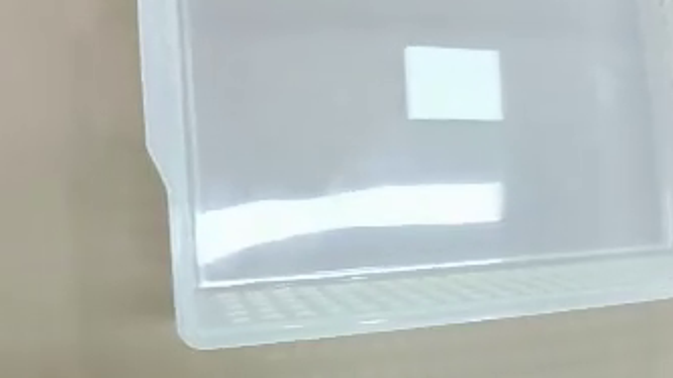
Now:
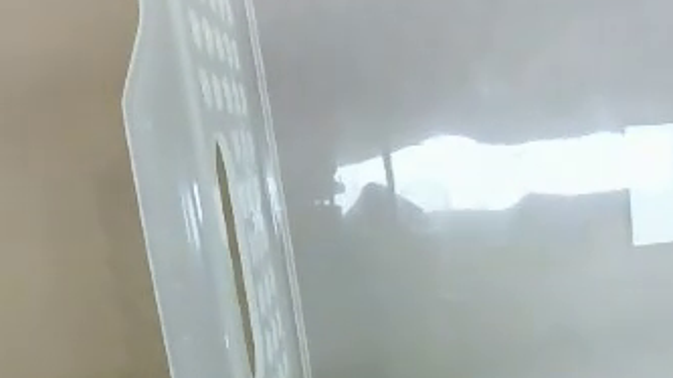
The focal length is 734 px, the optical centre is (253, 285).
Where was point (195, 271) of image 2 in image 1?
[160, 48]
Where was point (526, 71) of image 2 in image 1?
[345, 8]
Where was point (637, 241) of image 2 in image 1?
[412, 116]
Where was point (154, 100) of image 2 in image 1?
out of view
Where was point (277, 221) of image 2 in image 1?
[186, 80]
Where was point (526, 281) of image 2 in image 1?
[340, 133]
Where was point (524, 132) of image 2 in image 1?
[342, 43]
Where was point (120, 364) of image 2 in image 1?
[72, 167]
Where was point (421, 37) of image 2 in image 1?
out of view
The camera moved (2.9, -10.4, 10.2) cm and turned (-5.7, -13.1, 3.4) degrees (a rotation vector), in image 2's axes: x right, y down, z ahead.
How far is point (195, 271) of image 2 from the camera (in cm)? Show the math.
Same point in image 1: (160, 48)
Lens distortion: too large to triangulate
Depth by eye: about 13.6 cm
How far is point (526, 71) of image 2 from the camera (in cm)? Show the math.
Same point in image 1: (345, 8)
Lens distortion: too large to triangulate
Depth by eye: about 18.9 cm
